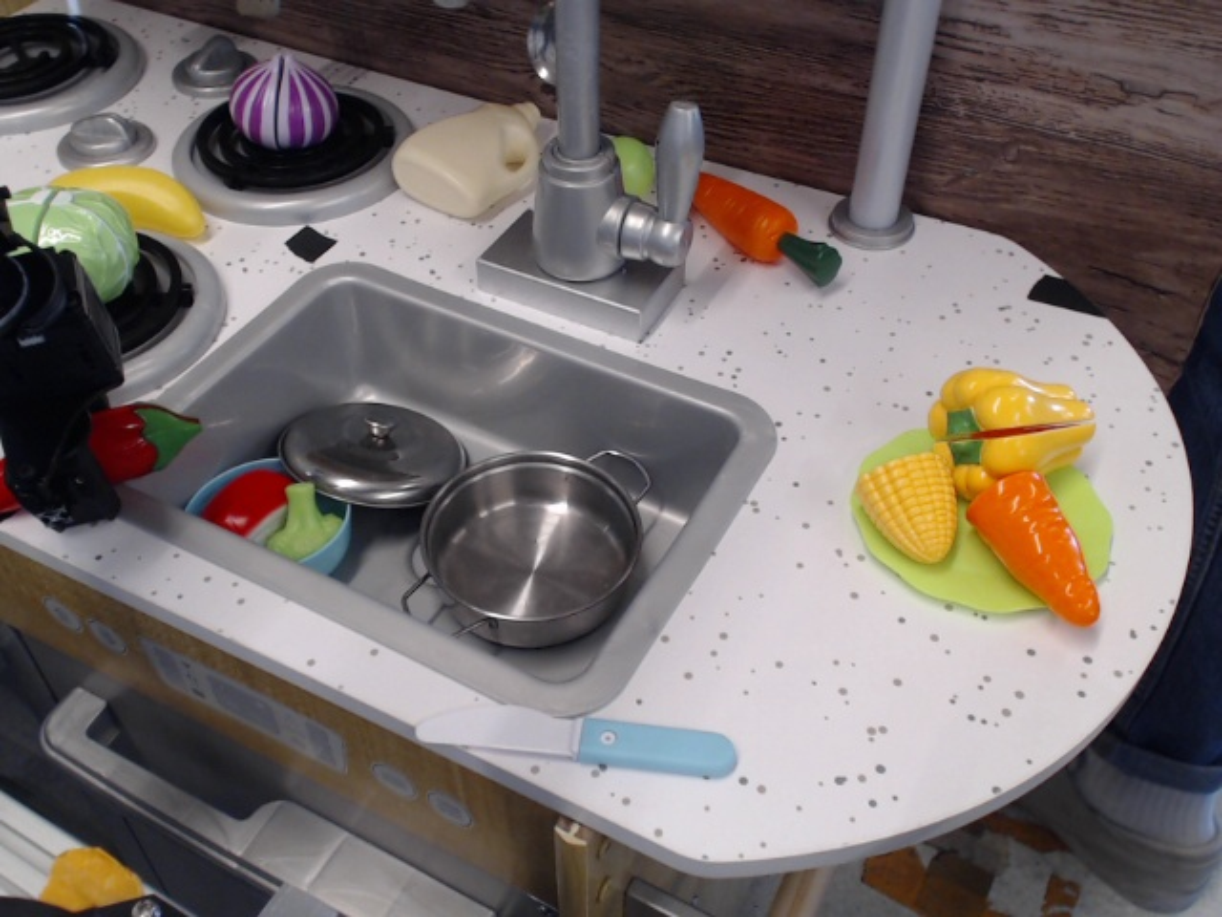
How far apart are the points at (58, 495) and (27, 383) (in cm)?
4.2
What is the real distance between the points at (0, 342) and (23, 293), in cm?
2.0
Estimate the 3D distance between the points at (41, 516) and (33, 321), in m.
0.07
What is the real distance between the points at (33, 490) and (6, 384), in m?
0.04
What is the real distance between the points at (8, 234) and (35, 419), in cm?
7.1
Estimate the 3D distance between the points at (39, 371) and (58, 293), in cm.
3.5
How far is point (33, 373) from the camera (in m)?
0.41
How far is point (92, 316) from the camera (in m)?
0.41
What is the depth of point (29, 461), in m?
0.41
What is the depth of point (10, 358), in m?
0.40
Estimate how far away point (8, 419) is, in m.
0.42
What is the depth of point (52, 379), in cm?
41.7
